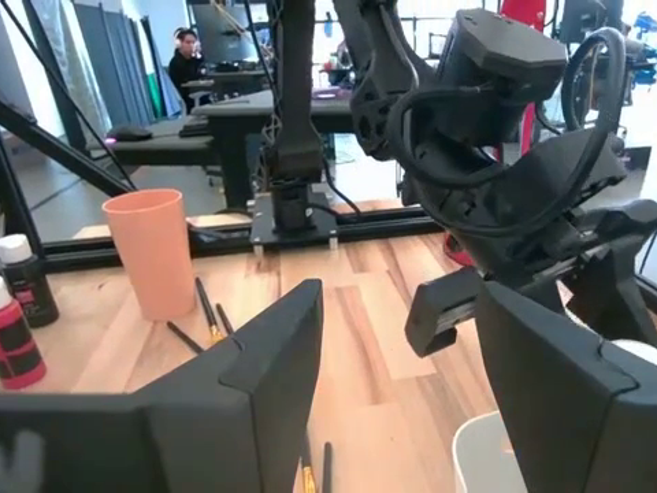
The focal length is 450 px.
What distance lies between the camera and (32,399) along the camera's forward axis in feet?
0.120

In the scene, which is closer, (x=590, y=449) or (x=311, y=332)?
(x=590, y=449)

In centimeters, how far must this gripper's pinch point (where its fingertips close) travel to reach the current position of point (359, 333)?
34.5

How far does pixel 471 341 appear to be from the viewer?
1.370ft

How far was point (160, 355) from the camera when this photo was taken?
1.446ft

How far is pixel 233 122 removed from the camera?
1090mm

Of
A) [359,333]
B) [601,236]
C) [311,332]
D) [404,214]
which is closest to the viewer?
[311,332]

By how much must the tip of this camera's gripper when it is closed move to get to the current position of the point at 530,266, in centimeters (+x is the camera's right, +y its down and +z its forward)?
(9.5, -0.8, 13.3)

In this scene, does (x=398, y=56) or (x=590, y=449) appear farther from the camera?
(x=398, y=56)

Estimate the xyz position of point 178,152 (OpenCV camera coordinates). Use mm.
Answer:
(-374, -236, 1148)

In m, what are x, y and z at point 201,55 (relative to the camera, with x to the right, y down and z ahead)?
(-1.024, -1.561, 3.708)

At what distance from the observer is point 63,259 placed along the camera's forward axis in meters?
0.633

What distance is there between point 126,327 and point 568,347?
1.630 ft

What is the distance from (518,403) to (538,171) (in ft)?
0.578

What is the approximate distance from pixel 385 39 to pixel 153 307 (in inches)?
14.04

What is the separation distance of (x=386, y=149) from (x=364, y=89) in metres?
0.052

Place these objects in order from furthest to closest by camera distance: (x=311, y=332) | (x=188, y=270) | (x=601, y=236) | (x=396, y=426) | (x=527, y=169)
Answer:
1. (x=188, y=270)
2. (x=396, y=426)
3. (x=601, y=236)
4. (x=527, y=169)
5. (x=311, y=332)

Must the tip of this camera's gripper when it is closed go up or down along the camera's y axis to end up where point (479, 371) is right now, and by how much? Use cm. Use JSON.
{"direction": "down", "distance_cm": 9.1}

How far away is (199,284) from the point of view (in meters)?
0.563

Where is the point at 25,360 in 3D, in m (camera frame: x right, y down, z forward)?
(-0.267, 0.101, 0.410)

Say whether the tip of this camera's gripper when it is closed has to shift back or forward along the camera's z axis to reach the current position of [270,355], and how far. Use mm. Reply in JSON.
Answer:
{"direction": "back", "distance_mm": 39}

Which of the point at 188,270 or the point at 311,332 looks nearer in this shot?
the point at 311,332

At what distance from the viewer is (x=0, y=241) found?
0.474 metres

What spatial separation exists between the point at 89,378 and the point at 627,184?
148.71 inches

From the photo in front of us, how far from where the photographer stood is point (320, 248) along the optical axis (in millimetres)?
642

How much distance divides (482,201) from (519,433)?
19.8 cm

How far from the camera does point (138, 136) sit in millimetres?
1189
